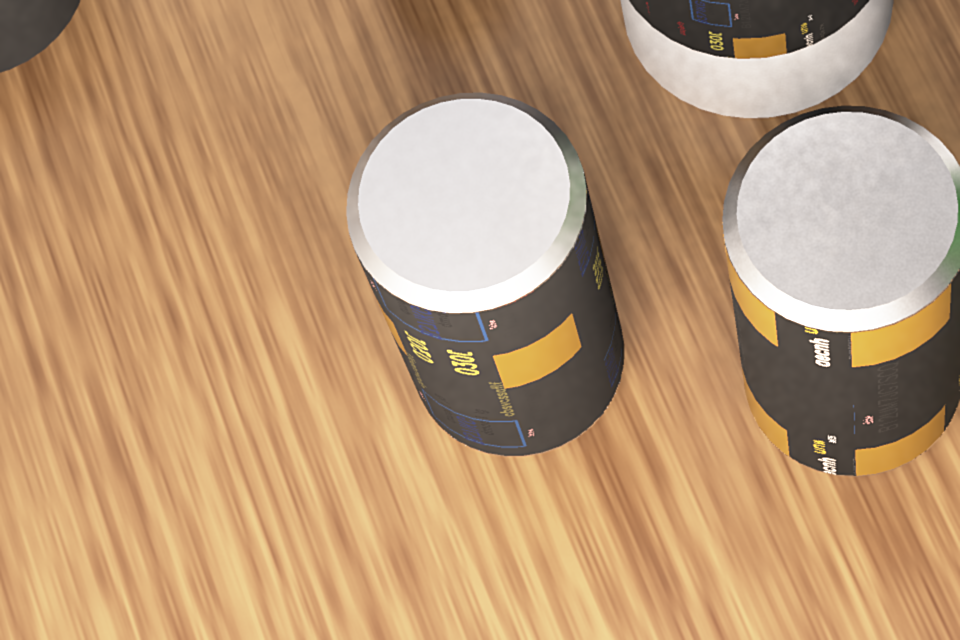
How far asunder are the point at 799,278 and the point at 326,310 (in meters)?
0.201

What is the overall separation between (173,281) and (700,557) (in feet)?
0.638

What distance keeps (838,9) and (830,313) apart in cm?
14.6

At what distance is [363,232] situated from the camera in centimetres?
73.0

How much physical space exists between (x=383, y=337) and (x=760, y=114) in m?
0.140

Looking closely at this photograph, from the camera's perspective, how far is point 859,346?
71.3 cm

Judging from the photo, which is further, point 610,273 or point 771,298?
point 610,273

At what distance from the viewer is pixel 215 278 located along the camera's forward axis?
0.868 metres

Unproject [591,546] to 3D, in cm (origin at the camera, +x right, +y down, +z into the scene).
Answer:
(3.4, 6.8, 81.5)

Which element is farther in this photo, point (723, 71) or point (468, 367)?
point (723, 71)

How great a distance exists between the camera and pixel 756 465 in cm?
81.7

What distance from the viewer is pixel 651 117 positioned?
2.848 ft

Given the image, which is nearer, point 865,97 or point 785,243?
point 785,243

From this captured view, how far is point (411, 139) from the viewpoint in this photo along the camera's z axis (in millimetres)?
739

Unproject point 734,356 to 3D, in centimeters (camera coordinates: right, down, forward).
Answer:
(7.8, 1.1, 83.2)

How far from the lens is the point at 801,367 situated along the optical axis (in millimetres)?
736

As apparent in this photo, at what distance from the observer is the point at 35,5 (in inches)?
35.03
